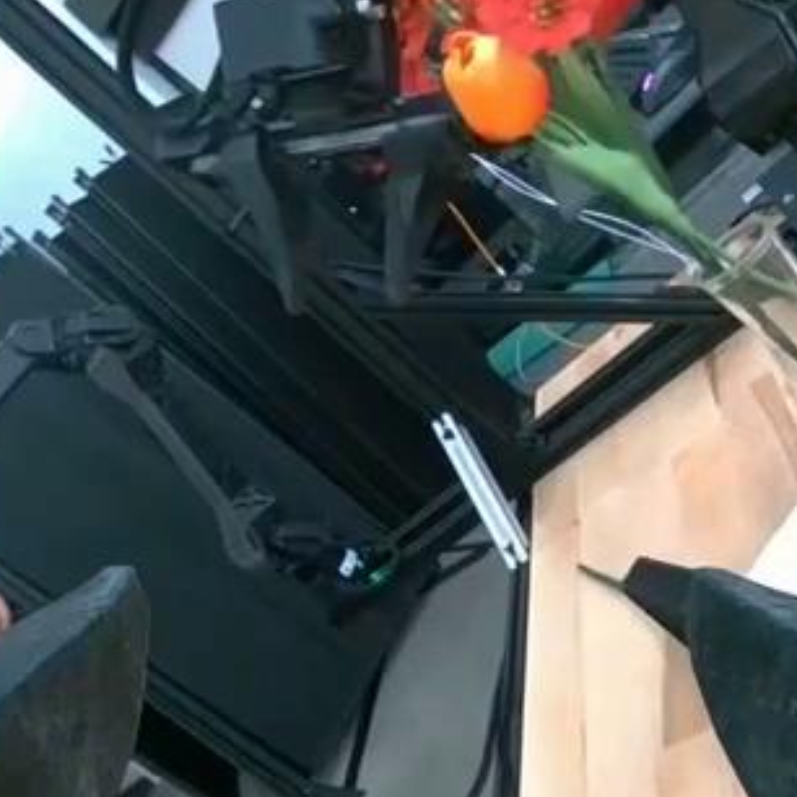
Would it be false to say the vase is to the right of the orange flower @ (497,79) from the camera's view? No
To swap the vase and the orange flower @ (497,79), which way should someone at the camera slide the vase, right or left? Left
